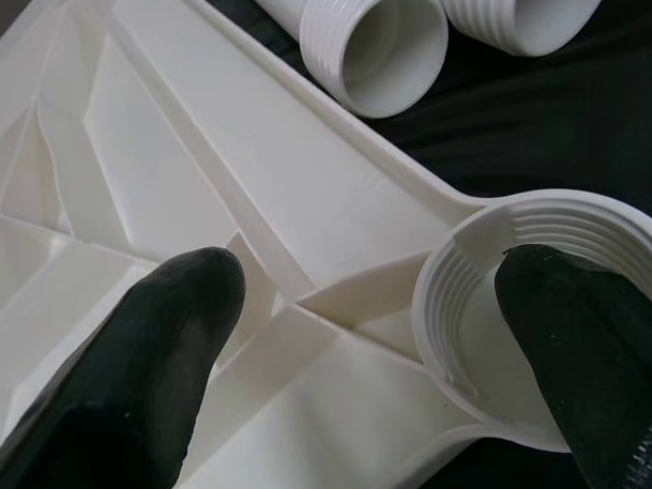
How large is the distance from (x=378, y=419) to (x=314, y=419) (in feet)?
0.07

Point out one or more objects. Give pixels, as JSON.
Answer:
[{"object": "threaded socket", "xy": [482, 346]}]

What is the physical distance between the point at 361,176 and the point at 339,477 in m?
0.09

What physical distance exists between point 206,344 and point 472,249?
0.06 m

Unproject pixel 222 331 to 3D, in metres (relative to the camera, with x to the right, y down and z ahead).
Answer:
(-0.022, 0.018, 0.092)

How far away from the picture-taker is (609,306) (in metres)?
0.06

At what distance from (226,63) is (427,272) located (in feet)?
0.50

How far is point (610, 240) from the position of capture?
3.31 inches

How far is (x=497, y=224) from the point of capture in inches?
3.67

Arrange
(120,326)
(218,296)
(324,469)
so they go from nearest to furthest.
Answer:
(120,326)
(218,296)
(324,469)

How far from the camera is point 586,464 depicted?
0.07 meters

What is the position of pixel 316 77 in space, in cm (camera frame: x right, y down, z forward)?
(-0.3, -6.1, 15.9)

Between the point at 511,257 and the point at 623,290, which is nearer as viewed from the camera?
the point at 623,290

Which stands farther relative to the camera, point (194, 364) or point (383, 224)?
point (383, 224)

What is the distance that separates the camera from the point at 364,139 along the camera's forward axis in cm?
14.1

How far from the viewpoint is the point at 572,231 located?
3.47 inches

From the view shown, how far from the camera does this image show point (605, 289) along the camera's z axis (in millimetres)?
66

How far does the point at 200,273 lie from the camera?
0.08 meters
